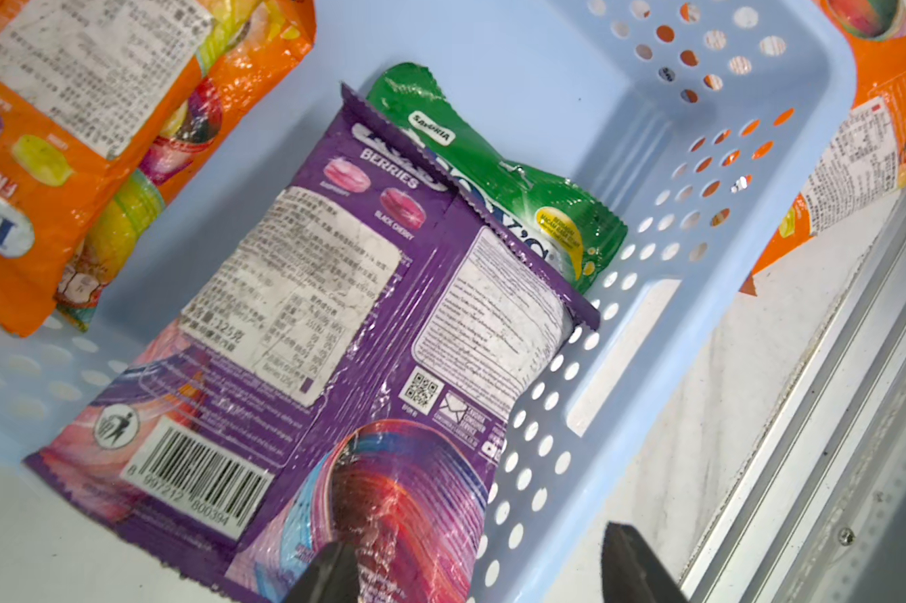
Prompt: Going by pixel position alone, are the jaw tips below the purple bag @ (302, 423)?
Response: Yes.

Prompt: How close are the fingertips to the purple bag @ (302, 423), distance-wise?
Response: The distance from the fingertips to the purple bag is 7.2 centimetres.

